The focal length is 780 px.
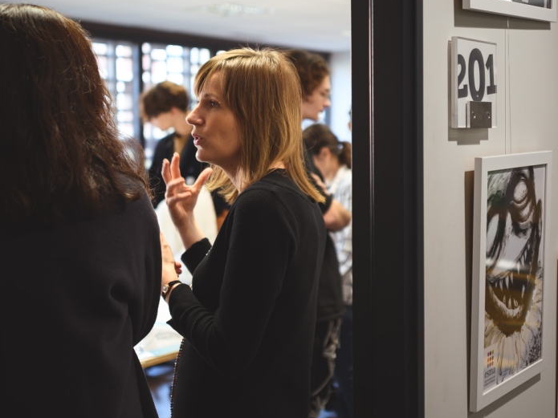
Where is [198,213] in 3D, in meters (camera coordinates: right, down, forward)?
(-0.32, 0.02, 3.19)

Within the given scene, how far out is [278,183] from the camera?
154 cm

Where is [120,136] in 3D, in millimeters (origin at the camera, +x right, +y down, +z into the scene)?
(-241, -111, 1210)

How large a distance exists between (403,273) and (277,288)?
0.29 m

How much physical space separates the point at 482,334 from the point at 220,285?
0.52m

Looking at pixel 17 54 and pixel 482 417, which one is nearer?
pixel 17 54

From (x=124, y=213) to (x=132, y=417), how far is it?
310mm

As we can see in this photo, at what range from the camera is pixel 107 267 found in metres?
1.11

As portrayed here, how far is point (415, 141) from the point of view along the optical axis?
1.25 m

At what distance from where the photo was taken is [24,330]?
1052mm

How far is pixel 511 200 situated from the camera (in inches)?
58.6

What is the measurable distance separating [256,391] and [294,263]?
0.26m

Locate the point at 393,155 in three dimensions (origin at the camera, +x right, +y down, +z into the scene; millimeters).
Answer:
(186, -87, 1254)

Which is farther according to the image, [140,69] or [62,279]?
[140,69]

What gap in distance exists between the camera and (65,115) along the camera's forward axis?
1.09 metres

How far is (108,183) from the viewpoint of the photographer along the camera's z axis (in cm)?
114

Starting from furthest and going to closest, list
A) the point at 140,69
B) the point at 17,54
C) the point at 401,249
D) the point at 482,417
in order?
the point at 140,69 → the point at 482,417 → the point at 401,249 → the point at 17,54

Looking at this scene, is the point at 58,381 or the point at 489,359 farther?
the point at 489,359

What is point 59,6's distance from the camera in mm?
8406

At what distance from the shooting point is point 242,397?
1.55 meters

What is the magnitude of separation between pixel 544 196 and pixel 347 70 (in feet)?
40.5

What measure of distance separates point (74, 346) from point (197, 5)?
25.6ft

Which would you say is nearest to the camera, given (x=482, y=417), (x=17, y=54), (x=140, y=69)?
(x=17, y=54)
